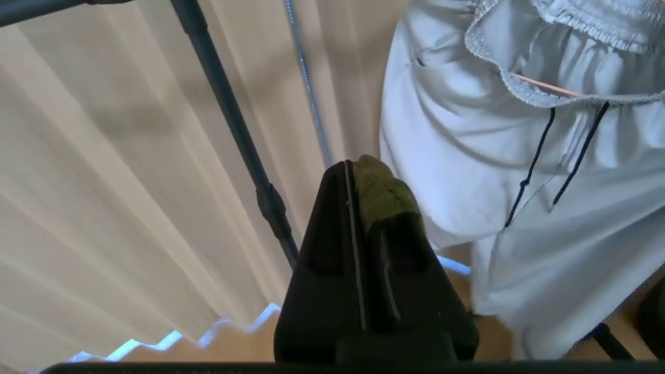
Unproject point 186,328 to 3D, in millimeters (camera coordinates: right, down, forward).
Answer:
(-460, 466, 1093)

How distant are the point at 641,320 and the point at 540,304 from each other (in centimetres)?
62.1

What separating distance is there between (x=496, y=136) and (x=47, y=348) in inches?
51.31

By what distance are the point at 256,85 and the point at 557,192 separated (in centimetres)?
46.6

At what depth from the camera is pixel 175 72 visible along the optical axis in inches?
20.38

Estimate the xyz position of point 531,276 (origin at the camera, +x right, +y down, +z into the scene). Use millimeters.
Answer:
(352, 158, 578)

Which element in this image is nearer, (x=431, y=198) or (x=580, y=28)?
(x=580, y=28)

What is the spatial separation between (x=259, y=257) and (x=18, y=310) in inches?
23.70

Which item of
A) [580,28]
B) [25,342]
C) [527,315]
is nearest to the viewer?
[580,28]

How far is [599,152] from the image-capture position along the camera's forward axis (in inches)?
14.69

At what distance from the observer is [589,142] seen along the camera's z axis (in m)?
0.375

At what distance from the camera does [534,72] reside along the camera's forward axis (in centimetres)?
34.6

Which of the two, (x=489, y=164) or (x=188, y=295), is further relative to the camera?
(x=188, y=295)

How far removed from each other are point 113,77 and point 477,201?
1.805ft

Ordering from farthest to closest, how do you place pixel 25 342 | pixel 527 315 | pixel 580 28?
1. pixel 25 342
2. pixel 527 315
3. pixel 580 28

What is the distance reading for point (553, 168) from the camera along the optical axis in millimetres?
421

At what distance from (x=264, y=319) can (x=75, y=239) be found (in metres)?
0.654

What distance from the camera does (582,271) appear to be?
0.498 meters

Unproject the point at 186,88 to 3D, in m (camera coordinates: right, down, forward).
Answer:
(-0.227, -0.156, 0.541)

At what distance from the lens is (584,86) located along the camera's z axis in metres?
0.327

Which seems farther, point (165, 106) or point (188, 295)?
point (188, 295)

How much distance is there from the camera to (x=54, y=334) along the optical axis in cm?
94.7

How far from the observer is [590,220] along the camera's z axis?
16.81 inches
